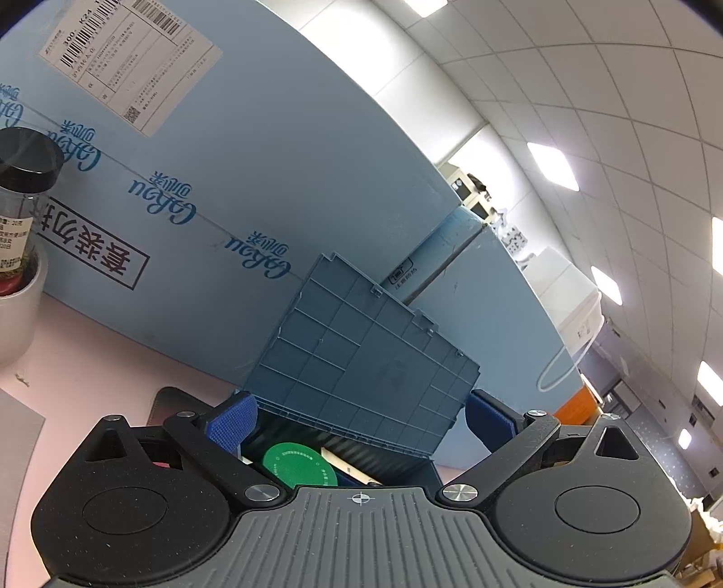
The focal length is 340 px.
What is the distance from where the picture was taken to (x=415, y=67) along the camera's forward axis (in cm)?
307.6

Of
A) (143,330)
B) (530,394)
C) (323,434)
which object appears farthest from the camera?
(530,394)

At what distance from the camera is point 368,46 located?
9.402 ft

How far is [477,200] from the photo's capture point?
3.561m

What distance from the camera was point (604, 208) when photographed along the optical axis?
9.009 feet

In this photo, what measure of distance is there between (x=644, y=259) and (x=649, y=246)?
33.6cm

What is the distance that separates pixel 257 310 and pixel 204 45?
210 millimetres

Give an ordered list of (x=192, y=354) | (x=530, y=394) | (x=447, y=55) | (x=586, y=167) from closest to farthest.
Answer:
(x=192, y=354) < (x=530, y=394) < (x=586, y=167) < (x=447, y=55)

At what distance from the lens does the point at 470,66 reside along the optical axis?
8.705 feet

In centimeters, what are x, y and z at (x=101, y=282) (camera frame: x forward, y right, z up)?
(20.8, -20.8, 2.5)

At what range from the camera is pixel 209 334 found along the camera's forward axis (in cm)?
27.3

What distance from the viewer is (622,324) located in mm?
4591

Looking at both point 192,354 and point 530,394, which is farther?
point 530,394

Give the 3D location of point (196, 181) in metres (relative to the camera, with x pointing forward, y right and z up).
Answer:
(0.194, -0.112, 0.088)

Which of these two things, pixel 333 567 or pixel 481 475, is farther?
pixel 481 475

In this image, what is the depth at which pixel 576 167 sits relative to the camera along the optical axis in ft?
8.725

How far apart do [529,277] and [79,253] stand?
539 millimetres

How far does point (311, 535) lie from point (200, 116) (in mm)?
222

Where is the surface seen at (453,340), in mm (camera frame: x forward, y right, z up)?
(322, 88, -27)

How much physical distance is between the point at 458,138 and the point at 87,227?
420.6 centimetres

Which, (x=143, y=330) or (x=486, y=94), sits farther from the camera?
(x=486, y=94)

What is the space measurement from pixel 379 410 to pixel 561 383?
38.3cm

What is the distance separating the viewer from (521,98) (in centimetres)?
246.2
